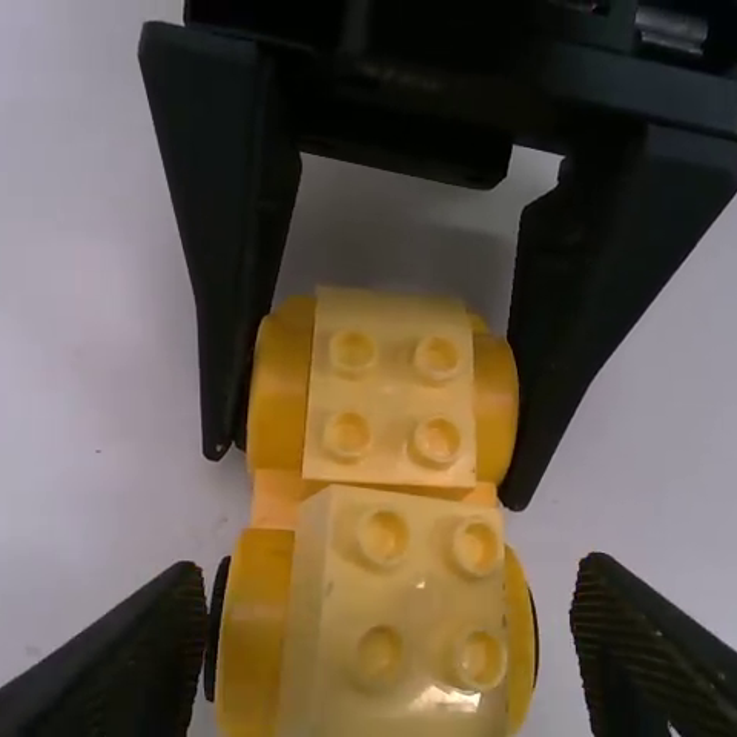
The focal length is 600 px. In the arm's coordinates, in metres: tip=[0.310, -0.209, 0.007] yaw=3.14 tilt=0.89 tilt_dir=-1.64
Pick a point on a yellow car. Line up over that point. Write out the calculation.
Yellow car: at (426, 676)
Spot straight below the gripper: (392, 591)
Offset right in the picture ~ 0.005 m
Offset up in the picture ~ -0.012 m
Picture right, in the arm's axes = (cos(yaw), sin(yaw)) = (cos(3.14), sin(3.14)) = (-1.000, 0.002)
Picture up, in the arm's axes = (-sin(yaw), cos(yaw)) = (-0.002, -1.000)
Move = offset right * picture right + offset up * picture up = 0.005 * (-1.000, 0.002) + (-0.012) * (-0.002, -1.000) = (-0.005, 0.012) m
Target = tip + move = (0.310, -0.209) + (-0.005, 0.012) = (0.305, -0.197) m
Length of the move = sqrt((-0.005)**2 + 0.012**2) = 0.013 m
Lined up already (within 0.02 m)? 0.013 < 0.02, so yes
